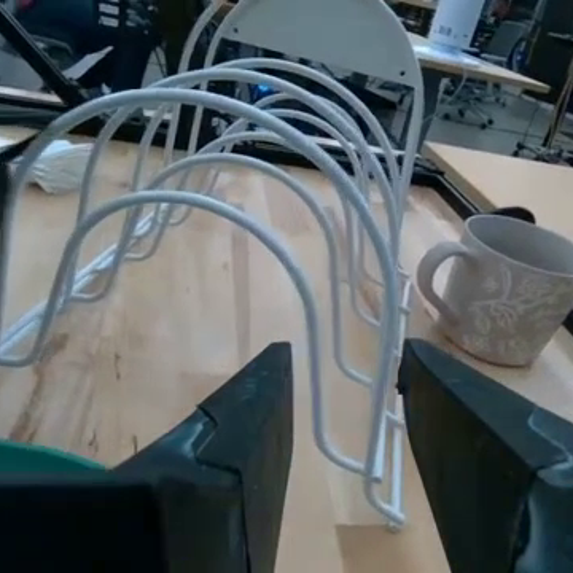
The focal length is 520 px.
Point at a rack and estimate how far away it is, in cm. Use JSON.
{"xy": [269, 24], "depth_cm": 44.1}
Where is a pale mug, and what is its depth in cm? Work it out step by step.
Location: (524, 271)
Edge pixels: (440, 243), (561, 324)
Span in pixels = √((561 − 440)² + (324 − 243)²) = 146 px
Physical span ≈ 11.2 cm
Depth = focal length × physical span / span in pixels = 520 × 11.2 / 146 = 39.9 cm
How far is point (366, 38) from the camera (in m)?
0.440
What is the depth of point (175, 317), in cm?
38.7
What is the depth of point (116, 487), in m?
0.035
